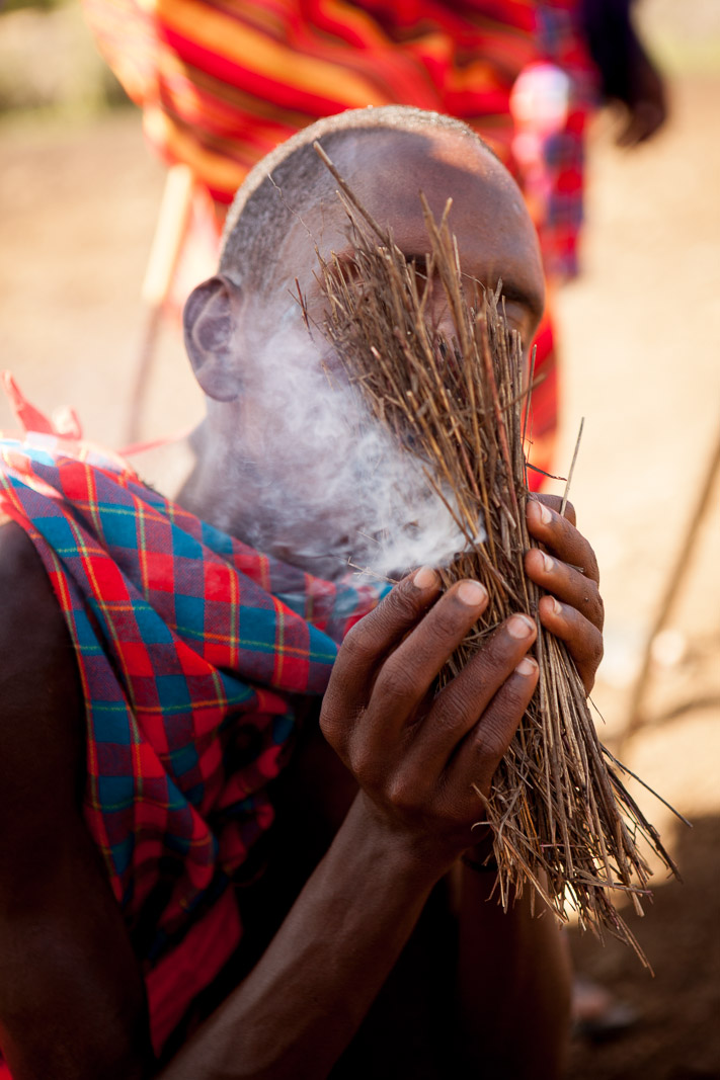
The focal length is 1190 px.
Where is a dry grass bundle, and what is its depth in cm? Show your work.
Position in the image: (486, 485)
Endpoints: (318, 148), (642, 958)
Size in pixels = √((642 - 318)² + (958 - 148)²) = 872 px
Real size ≈ 46.0 cm
Distance = focal length × real size / size in pixels = 1190 × 46.0 / 872 = 62.8 cm
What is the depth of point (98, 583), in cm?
67.6
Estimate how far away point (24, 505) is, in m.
0.677
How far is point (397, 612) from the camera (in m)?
0.593
